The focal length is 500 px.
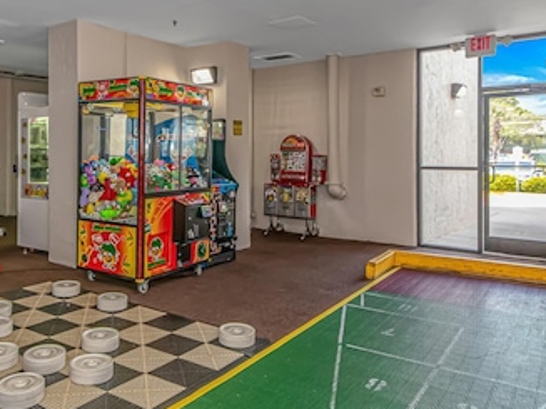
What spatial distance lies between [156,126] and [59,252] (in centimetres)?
207

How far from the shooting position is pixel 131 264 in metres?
5.15

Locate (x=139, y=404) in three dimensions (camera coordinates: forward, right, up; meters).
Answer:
(2.89, -0.78, -1.14)

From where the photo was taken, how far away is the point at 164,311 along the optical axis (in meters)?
4.49

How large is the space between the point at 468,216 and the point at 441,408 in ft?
19.1

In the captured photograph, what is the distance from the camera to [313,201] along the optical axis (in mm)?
8709

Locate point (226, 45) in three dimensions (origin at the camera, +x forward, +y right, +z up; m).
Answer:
(6.97, -0.68, 2.26)

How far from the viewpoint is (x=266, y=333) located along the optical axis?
4.14 m

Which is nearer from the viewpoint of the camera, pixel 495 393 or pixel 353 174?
pixel 495 393

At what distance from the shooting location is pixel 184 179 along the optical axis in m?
5.81

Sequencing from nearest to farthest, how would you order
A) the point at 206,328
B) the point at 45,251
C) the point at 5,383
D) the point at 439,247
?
the point at 5,383
the point at 206,328
the point at 45,251
the point at 439,247

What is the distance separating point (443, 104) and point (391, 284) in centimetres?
381

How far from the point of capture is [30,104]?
685cm

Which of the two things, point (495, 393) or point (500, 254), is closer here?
point (495, 393)

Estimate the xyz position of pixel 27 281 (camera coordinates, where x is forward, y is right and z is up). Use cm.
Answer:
(517, -266, -84)

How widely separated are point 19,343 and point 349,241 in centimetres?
579

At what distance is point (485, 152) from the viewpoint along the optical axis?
7.57 m

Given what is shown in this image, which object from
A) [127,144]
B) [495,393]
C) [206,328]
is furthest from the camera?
[127,144]

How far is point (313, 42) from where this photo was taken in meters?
7.21

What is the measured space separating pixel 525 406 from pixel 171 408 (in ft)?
6.69

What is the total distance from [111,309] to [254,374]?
162 centimetres

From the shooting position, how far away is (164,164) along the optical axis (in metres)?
5.46

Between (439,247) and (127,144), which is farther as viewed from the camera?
(439,247)
